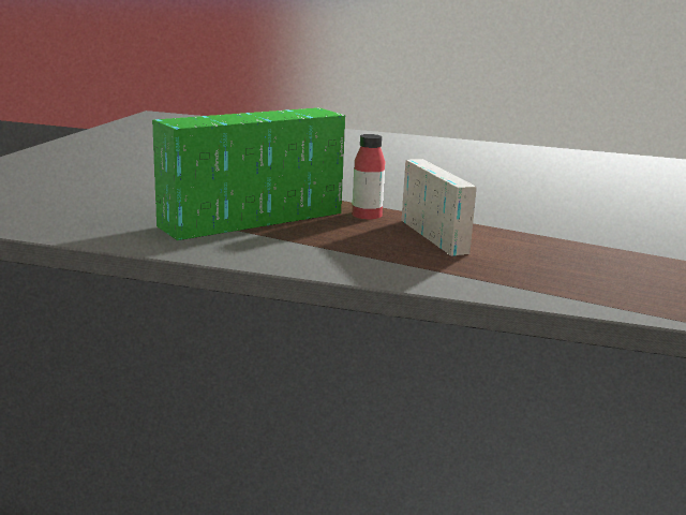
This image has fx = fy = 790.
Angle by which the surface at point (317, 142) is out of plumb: 0 deg
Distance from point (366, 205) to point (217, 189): 0.215m
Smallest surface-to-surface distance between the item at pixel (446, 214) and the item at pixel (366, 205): 0.031m
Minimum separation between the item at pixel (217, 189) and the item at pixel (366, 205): 0.015m
